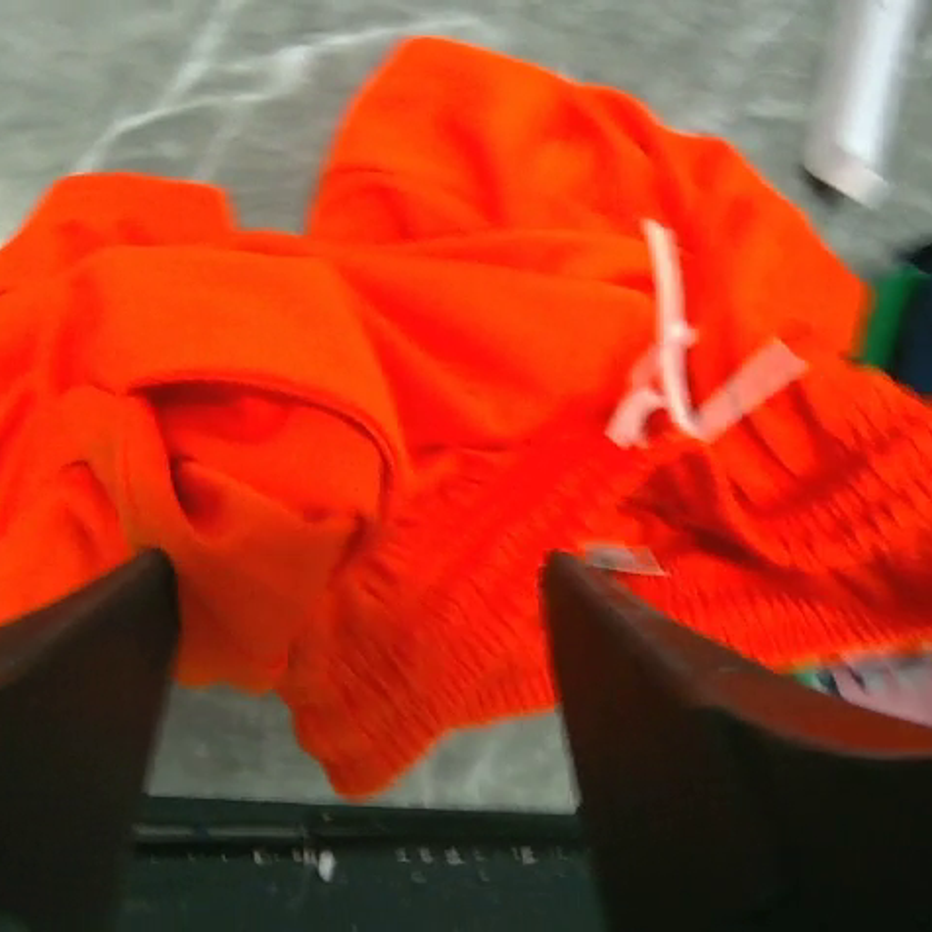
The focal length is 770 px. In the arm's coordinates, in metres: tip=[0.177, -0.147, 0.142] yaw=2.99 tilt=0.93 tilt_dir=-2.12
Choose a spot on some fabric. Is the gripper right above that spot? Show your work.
Fabric: at (351, 416)
Spot straight below the gripper: (309, 545)
Offset right in the image ≈ 0.016 m
Offset up in the image ≈ 0.030 m
Image right, in the arm's axes = (cos(yaw), sin(yaw)) = (cos(2.99), sin(2.99)) = (-0.989, 0.151)
Image up, in the arm's axes = (-sin(yaw), cos(yaw)) = (-0.151, -0.989)
Move = offset right × image right + offset up × image up = 0.016 × (-0.989, 0.151) + 0.030 × (-0.151, -0.989) = (-0.020, -0.027) m
New position = tip + move = (0.177, -0.147) + (-0.020, -0.027) = (0.157, -0.174) m
Distance to move = √((-0.020)² + (-0.027)²) = 0.034 m
Lined up (within 0.02 m)? 0.034 ≥ 0.02, so no
